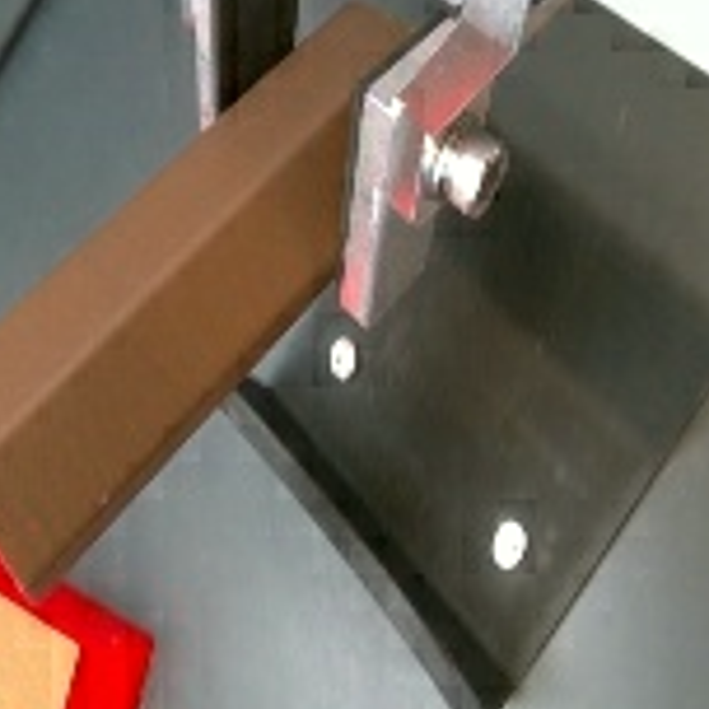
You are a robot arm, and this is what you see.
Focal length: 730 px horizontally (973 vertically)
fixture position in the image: (510, 464)
